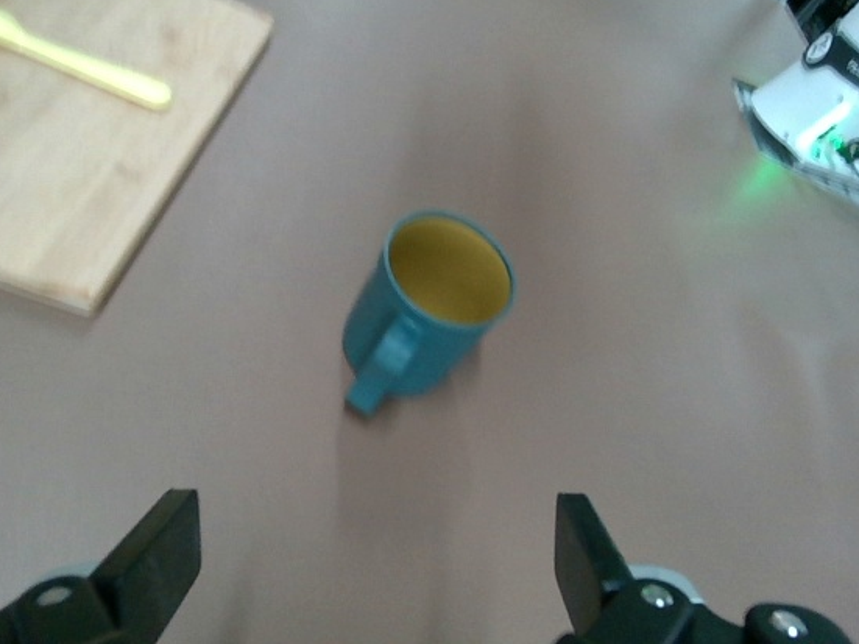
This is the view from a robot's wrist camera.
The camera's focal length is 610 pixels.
<question>Is there more horizontal room between the cutting board at [47, 175] and the right edge of the photo than between it and the left edge? Return JSON.</question>
<answer>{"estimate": "yes"}</answer>
<question>Someone sharing the camera's viewpoint is told to glance toward the cutting board at [47, 175]. With 12 o'clock straight ahead, should they glance nearer 9 o'clock or 3 o'clock? Return JSON.</question>
<answer>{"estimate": "9 o'clock"}</answer>
